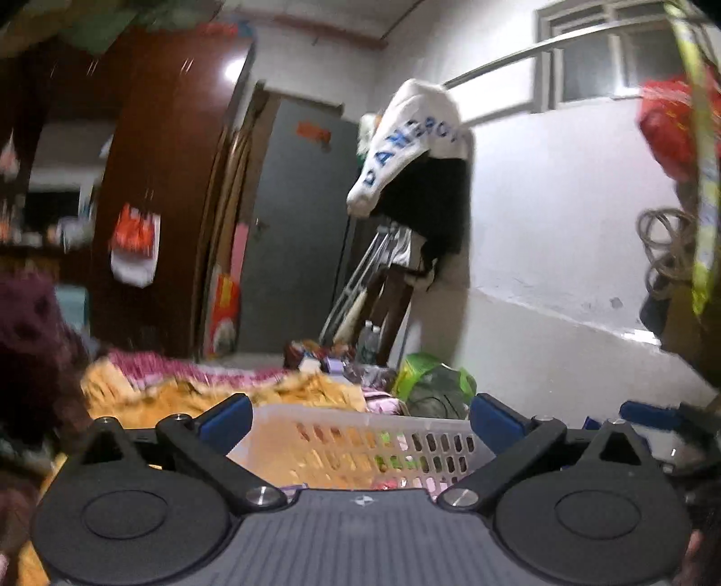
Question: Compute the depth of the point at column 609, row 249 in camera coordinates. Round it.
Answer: Looks like 67 centimeters.

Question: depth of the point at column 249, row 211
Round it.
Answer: Depth: 226 centimeters.

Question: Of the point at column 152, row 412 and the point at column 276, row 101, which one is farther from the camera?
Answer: It would be the point at column 276, row 101.

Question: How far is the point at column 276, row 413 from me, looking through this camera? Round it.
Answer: It's about 28 centimeters away.

